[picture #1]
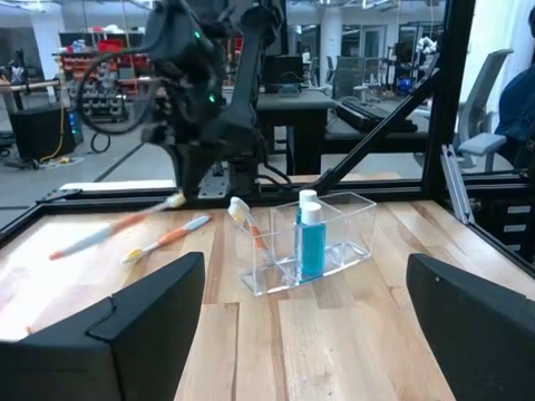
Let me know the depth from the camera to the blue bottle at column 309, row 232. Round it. 16 inches
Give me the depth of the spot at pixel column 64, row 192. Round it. 28 inches
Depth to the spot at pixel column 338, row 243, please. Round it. 19 inches
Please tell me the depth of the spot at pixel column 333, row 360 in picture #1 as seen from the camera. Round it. 13 inches
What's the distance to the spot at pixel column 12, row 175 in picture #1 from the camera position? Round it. 144 inches
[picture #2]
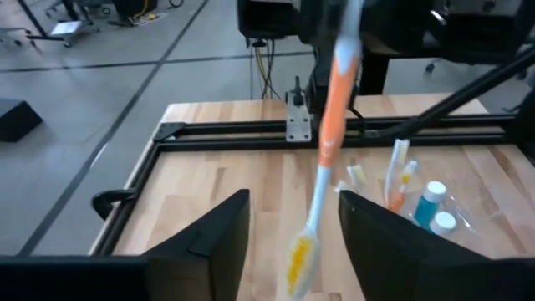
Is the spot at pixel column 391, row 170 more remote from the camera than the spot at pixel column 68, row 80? no
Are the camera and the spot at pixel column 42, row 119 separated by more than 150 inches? no
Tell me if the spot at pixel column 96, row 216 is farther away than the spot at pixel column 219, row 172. yes
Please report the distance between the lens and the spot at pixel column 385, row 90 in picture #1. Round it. 151 inches
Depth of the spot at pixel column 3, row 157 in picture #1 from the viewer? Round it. 154 inches
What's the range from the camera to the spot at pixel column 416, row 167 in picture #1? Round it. 35 inches
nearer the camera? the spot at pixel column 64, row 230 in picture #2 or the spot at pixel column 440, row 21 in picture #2 the spot at pixel column 440, row 21 in picture #2
